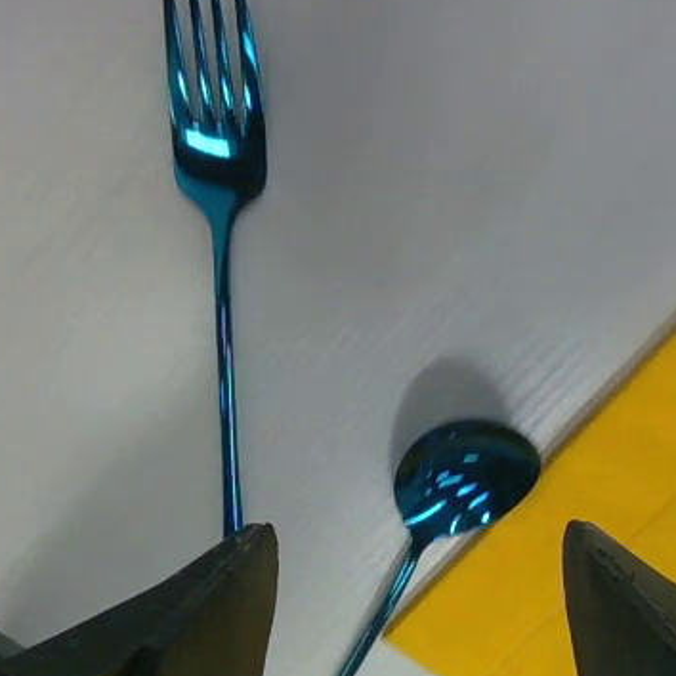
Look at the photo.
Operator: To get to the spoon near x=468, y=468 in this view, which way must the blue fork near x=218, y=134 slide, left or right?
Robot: right
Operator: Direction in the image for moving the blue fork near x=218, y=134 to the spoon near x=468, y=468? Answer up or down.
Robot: down
